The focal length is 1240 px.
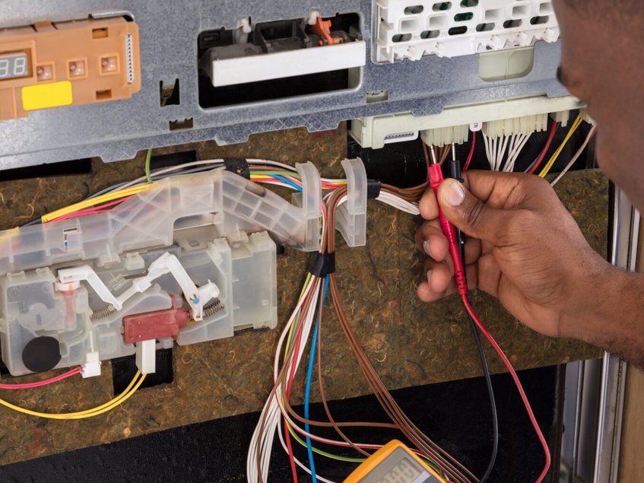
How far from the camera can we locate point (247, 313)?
3.96 ft

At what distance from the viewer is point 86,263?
113 cm

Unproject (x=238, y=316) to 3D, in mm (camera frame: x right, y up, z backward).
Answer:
(-81, -73, -1208)

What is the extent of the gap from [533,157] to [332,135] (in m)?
0.24

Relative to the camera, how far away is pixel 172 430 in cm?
128

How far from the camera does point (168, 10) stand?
1015mm

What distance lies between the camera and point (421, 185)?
4.11 ft

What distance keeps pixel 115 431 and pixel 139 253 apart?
0.63 feet

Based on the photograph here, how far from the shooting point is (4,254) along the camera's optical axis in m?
1.09

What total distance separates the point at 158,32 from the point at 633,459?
2.56 ft

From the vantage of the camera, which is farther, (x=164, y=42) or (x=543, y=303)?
(x=543, y=303)

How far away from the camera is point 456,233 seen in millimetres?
1232

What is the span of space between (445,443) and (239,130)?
1.65ft

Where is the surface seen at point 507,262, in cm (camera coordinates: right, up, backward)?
(19, -2, -124)

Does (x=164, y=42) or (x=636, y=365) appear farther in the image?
(x=636, y=365)

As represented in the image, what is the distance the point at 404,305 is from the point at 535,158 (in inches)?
8.1

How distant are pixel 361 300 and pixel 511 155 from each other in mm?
215

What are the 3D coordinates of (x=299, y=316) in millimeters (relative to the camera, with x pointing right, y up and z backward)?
(-22, -75, -1238)

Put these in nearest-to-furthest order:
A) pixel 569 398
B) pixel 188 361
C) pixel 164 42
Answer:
pixel 164 42
pixel 188 361
pixel 569 398

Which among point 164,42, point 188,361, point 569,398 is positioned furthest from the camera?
point 569,398

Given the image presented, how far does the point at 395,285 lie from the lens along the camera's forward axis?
4.16ft

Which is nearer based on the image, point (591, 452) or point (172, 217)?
point (172, 217)

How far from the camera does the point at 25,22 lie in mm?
978
